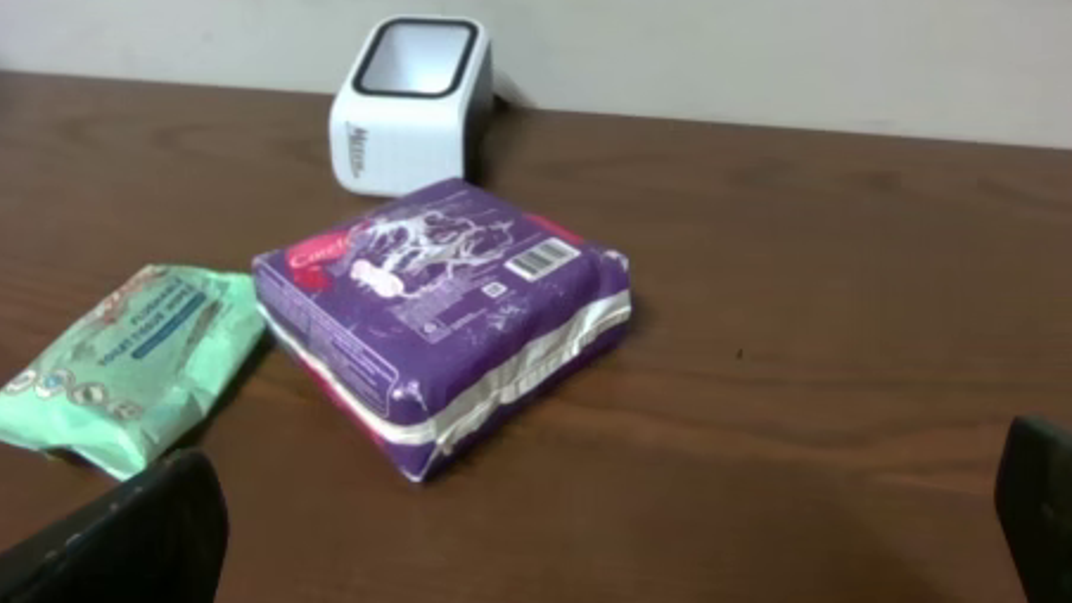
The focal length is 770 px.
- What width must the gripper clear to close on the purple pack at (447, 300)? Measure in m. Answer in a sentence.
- The breadth of the purple pack at (447, 300) is about 0.119 m.
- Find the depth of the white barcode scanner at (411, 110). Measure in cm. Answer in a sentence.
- The distance between the lens and the white barcode scanner at (411, 110) is 46.9 cm.
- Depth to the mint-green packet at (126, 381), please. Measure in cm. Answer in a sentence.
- The depth of the mint-green packet at (126, 381) is 31.1 cm.
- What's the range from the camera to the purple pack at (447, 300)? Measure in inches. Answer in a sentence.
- The z-distance from the camera to the purple pack at (447, 300) is 12.2 in.
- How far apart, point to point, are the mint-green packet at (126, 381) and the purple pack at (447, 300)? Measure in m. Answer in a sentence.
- Taking depth into account, the mint-green packet at (126, 381) and the purple pack at (447, 300) are 0.135 m apart.
